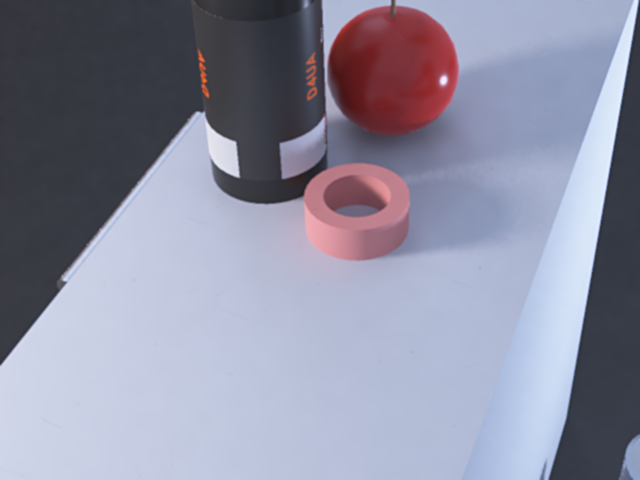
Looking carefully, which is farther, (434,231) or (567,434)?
(567,434)

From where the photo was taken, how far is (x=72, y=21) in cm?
155.9

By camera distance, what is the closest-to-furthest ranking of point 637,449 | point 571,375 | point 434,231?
point 434,231 < point 637,449 < point 571,375

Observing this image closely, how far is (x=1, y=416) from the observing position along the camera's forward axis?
0.464m

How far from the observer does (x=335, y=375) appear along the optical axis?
47.5 cm

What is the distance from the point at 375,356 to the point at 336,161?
0.455 ft

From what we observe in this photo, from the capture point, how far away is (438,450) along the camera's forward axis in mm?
444

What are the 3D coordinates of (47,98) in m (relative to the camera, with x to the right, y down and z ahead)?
(-0.343, -0.178, 1.418)

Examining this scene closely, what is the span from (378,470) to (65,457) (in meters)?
0.124

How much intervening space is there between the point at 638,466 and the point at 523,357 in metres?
0.317

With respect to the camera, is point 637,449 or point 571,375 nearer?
point 637,449

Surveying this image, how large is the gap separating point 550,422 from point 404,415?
0.402 metres

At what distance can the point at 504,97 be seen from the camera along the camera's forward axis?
2.050 feet

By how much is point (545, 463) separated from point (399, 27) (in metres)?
0.444

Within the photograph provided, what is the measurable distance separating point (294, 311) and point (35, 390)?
0.383 ft

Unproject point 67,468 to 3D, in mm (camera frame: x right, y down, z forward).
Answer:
(-99, 90, 443)

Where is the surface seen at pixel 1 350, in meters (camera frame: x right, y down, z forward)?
(-0.309, 0.107, 1.092)

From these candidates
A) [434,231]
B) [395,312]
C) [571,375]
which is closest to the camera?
[395,312]

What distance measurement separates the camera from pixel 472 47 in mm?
665

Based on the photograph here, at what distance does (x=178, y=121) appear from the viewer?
137.1 centimetres

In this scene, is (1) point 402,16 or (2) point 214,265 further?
(1) point 402,16

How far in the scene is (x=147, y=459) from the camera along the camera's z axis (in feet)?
1.460

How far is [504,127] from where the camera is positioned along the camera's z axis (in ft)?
1.981
